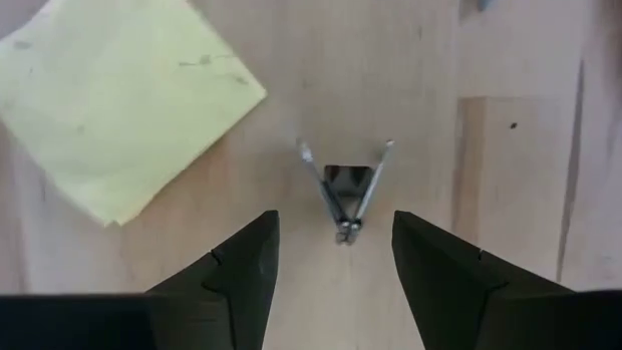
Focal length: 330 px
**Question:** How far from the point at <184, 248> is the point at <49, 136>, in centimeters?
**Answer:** 6.3 cm

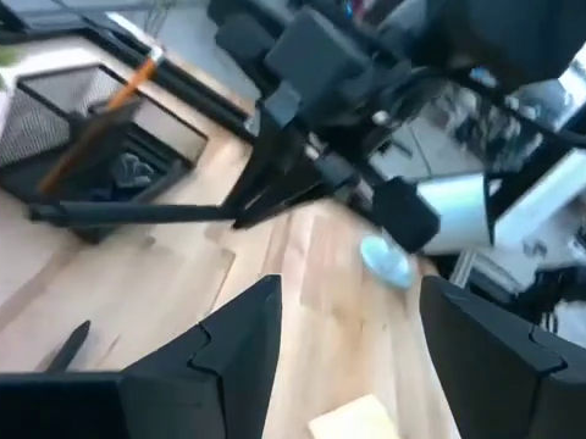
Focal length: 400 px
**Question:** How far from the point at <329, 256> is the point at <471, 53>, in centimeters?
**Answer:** 40.1 cm

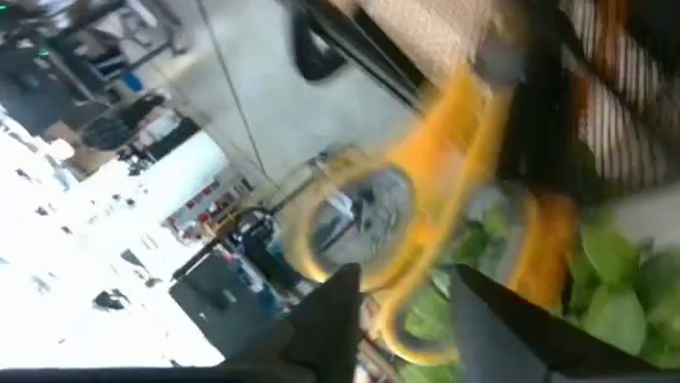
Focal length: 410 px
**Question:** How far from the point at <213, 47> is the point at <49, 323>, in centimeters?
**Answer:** 306.0 cm

